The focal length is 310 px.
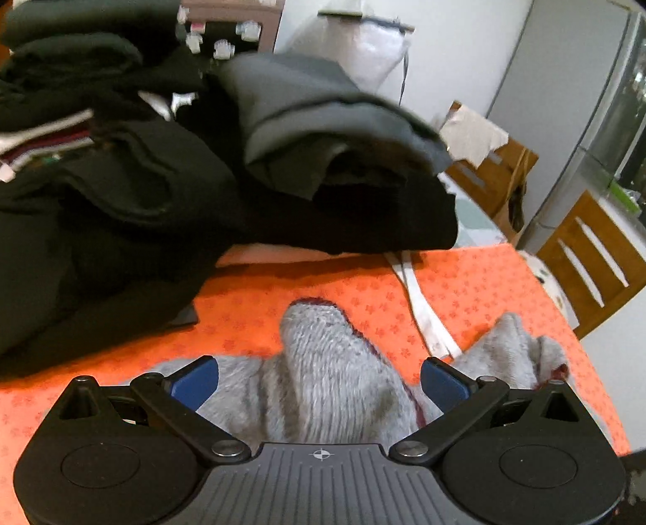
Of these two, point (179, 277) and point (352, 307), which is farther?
point (352, 307)

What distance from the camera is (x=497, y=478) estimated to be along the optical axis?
0.043 metres

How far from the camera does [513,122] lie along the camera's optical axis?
3.592ft

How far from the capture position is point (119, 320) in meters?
0.190

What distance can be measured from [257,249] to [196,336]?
9.5 cm

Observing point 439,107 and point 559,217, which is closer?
point 559,217

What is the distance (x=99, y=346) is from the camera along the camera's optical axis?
18.6 centimetres

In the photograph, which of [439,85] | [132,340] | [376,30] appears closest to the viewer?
[132,340]

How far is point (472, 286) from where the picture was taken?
0.401 m

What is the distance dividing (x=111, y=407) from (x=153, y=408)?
0.012m

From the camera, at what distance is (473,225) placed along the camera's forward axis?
0.535 meters

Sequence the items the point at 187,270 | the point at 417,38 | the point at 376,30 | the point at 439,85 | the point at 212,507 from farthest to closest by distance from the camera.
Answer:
the point at 439,85 > the point at 417,38 > the point at 376,30 > the point at 187,270 > the point at 212,507

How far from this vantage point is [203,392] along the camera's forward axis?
0.109 metres

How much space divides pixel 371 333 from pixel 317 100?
0.219m

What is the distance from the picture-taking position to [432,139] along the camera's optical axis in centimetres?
23.4

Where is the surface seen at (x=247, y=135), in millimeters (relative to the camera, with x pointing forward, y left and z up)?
(206, 53, 91)

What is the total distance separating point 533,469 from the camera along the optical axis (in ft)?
0.138

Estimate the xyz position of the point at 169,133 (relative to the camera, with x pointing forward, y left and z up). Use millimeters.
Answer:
(153, 87, 75)

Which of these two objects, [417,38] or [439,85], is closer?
[417,38]

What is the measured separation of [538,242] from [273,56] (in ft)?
4.079

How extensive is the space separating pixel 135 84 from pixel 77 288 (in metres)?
0.199

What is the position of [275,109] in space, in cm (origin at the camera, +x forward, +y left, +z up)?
(19.5, 3.2, 10.5)

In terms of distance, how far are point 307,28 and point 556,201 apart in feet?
3.603
